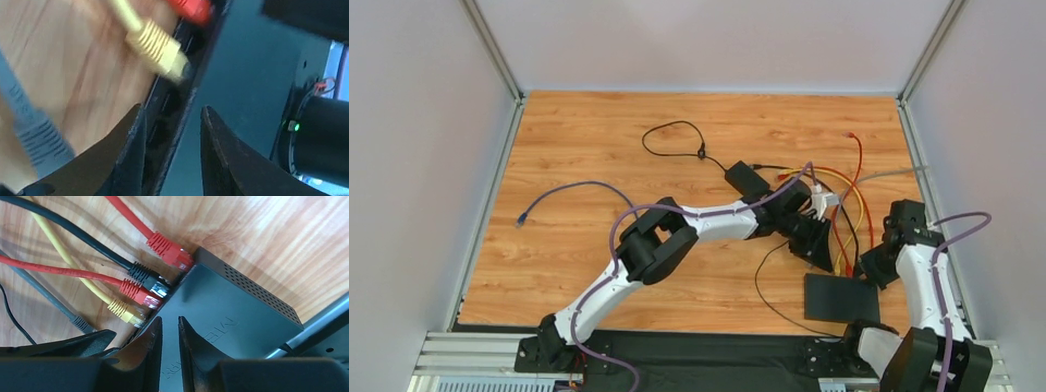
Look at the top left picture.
Aligning the TCP with the grey plug at column 36, row 134 requires a shift to the left.
